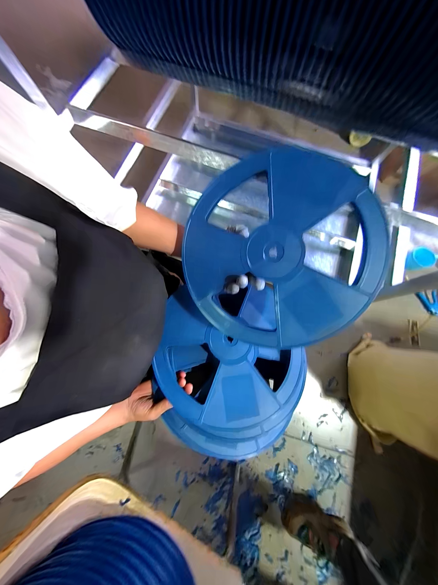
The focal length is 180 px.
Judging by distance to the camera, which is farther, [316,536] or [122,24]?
[316,536]

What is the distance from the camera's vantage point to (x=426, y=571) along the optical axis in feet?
1.971

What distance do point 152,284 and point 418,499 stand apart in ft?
3.955

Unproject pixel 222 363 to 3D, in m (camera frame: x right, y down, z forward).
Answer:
(0.007, 0.144, 0.377)

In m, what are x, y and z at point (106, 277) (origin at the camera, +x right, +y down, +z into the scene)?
(-0.138, -0.018, 0.227)

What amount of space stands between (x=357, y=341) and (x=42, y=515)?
3.674ft

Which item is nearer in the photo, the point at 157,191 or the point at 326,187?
the point at 326,187

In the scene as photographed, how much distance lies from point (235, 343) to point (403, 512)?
985mm

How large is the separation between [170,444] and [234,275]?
0.852 meters

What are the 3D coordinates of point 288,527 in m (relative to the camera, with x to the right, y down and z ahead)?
(0.261, 0.876, 0.689)

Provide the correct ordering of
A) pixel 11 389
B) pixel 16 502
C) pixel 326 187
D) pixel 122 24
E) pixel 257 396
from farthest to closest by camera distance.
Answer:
pixel 16 502, pixel 122 24, pixel 257 396, pixel 326 187, pixel 11 389

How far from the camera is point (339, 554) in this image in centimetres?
64.3

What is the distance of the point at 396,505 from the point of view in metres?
0.693

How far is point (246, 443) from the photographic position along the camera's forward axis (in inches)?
14.30

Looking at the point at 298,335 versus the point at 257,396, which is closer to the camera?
the point at 298,335

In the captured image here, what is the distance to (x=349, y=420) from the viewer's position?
0.815 metres

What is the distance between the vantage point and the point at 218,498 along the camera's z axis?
2.396 ft

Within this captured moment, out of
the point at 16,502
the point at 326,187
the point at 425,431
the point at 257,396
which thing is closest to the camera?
the point at 326,187

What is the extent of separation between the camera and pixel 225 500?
720 millimetres

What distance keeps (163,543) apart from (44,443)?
379mm

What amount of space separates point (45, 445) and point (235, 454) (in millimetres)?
301

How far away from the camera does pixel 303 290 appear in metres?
0.306

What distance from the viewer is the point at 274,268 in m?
0.315
